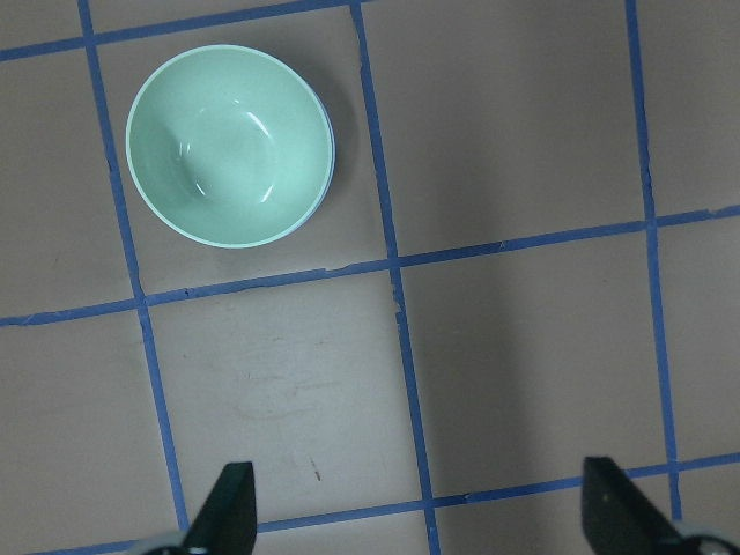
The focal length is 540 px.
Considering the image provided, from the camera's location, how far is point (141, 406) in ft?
1.697

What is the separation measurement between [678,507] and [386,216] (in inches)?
15.91

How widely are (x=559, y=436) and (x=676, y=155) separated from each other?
11.21 inches

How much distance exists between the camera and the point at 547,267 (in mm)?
502

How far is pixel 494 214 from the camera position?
0.497 meters

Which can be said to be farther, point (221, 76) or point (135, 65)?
point (135, 65)

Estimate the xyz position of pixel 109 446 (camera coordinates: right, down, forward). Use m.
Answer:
(-0.257, 0.163, 0.521)

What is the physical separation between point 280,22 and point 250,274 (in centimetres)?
22.9

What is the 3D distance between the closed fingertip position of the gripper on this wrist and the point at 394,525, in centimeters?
41.3

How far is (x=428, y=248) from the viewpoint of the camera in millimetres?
501

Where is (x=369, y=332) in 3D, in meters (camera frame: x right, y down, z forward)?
(-0.004, 0.050, 0.509)

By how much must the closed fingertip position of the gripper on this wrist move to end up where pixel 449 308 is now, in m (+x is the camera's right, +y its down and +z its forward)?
(0.059, -0.031, 0.346)

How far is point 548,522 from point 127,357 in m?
0.439

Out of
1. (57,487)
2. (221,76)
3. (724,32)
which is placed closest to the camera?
(221,76)

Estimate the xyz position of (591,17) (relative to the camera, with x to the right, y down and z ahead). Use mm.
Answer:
(195, -234, 479)

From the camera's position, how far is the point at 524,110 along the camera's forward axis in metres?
0.487

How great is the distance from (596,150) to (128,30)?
1.433 feet

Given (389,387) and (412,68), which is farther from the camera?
(389,387)

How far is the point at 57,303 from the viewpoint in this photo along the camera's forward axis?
0.507 meters

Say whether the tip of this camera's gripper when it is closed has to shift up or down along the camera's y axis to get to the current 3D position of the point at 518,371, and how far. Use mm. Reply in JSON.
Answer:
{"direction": "down", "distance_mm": 30}

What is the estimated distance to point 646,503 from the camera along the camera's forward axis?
0.389ft

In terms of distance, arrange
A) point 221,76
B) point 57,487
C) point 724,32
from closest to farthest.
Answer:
point 221,76, point 724,32, point 57,487

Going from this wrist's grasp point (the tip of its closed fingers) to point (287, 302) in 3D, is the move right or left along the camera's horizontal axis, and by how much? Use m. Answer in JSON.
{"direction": "left", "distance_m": 0.094}

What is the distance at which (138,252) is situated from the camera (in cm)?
50.2

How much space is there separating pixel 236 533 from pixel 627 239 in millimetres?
469

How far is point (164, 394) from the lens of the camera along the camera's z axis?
51.6cm

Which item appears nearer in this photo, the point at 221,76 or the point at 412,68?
the point at 221,76
